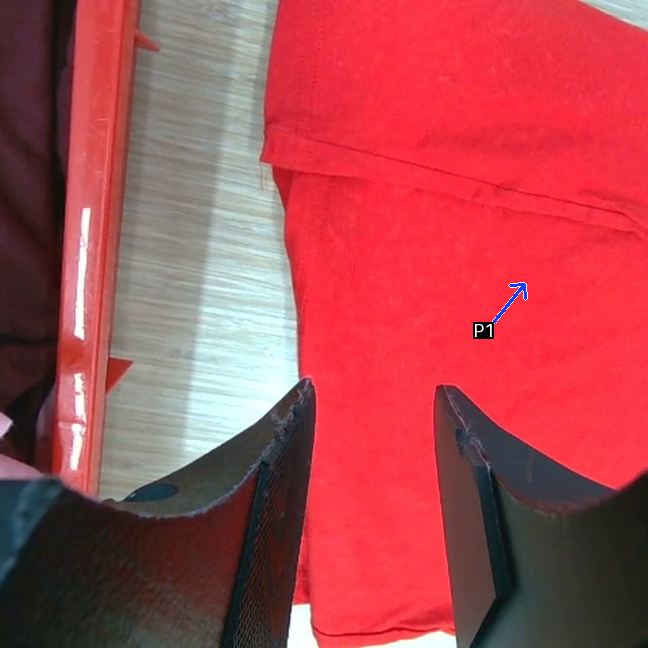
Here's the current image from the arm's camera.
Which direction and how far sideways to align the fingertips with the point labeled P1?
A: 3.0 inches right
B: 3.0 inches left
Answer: A: 3.0 inches right
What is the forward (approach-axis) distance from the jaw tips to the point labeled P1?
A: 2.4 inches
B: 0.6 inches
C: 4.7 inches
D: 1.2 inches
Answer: C: 4.7 inches
